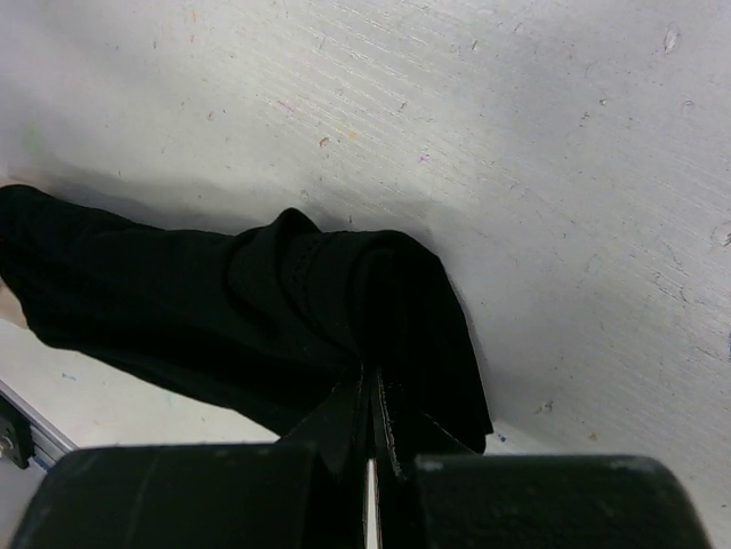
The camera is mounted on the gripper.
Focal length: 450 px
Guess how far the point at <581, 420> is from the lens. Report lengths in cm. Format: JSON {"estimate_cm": 12.8}
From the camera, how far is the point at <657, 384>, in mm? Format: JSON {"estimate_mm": 114}
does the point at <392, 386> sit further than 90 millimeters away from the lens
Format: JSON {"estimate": true}
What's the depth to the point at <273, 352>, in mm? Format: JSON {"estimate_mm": 152}
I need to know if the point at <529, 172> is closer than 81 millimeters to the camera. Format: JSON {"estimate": false}
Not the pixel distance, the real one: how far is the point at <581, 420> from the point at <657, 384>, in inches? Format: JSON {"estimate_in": 0.9}
